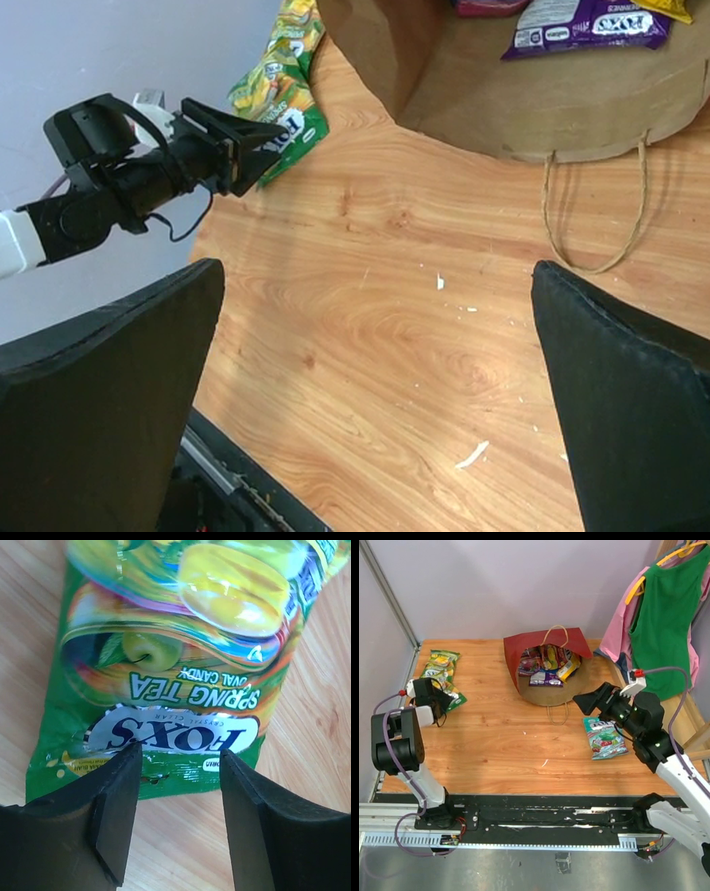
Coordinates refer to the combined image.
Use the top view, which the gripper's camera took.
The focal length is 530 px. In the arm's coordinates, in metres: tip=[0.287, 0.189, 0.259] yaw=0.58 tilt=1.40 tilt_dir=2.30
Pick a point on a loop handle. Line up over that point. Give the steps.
Loop handle: at (593, 210)
Going straight down, the gripper lands at: (650, 381)
Error right in the picture ≈ -0.014 m
Error up in the picture ≈ 0.119 m
Picture right, in the arm's axes = (cos(yaw), sin(yaw)) = (cos(0.58), sin(0.58)) = (0.836, 0.548)
Picture up, in the arm's axes = (-sin(yaw), cos(yaw)) = (-0.548, 0.836)
Move = error right × picture right + error up × picture up = -0.014 × (0.836, 0.548) + 0.119 × (-0.548, 0.836) = (-0.077, 0.092) m
Goal = tip + move = (0.287, 0.189) + (-0.077, 0.092) = (0.210, 0.281) m
Length of the move = √((-0.077)² + 0.092²) = 0.120 m
Lined up before the move (within 0.02 m)? 0.120 ≥ 0.02, so no
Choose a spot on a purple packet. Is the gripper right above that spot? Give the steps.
Purple packet: at (590, 24)
Going straight down, the gripper lands at: (650, 381)
Error right in the picture ≈ 0.018 m (measured parallel to the ground, though from here the point appears left of the landing spot)
Error up in the picture ≈ 0.262 m
Picture right, in the arm's axes = (cos(yaw), sin(yaw)) = (cos(0.58), sin(0.58)) = (0.836, 0.548)
Picture up, in the arm's axes = (-sin(yaw), cos(yaw)) = (-0.548, 0.836)
Move = error right × picture right + error up × picture up = 0.018 × (0.836, 0.548) + 0.262 × (-0.548, 0.836) = (-0.129, 0.229) m
Goal = tip + move = (0.287, 0.189) + (-0.129, 0.229) = (0.158, 0.418) m
Length of the move = √((-0.129)² + 0.229²) = 0.263 m
Lined up (within 0.02 m)? 0.263 ≥ 0.02, so no
